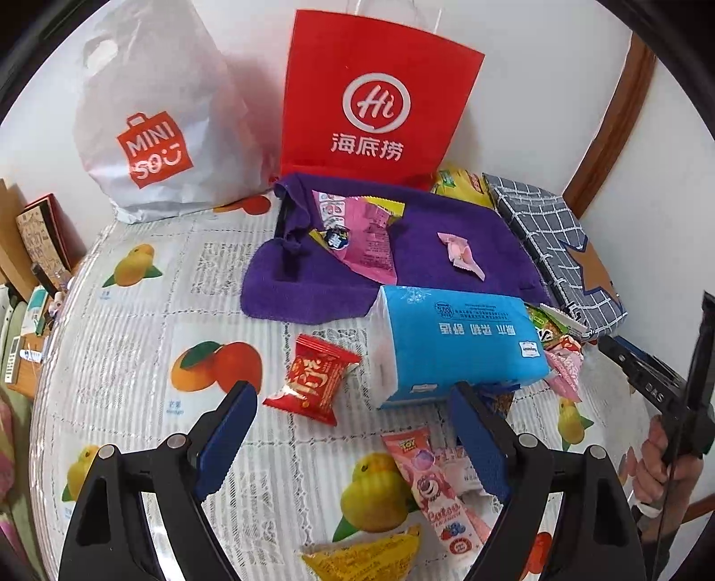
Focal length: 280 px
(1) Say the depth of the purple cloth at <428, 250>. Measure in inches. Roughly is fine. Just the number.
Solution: 13
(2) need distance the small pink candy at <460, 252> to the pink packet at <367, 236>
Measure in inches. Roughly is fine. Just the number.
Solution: 5
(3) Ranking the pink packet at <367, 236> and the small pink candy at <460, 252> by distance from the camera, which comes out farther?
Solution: small pink candy
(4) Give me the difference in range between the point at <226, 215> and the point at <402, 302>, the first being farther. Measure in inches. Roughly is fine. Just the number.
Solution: 4
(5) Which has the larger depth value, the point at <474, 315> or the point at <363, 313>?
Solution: point at <363, 313>
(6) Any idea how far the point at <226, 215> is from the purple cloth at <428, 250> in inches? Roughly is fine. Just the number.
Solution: 11
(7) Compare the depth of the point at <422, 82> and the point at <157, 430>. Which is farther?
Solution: point at <422, 82>
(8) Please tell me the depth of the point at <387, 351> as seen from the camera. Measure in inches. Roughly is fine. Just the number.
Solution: 8
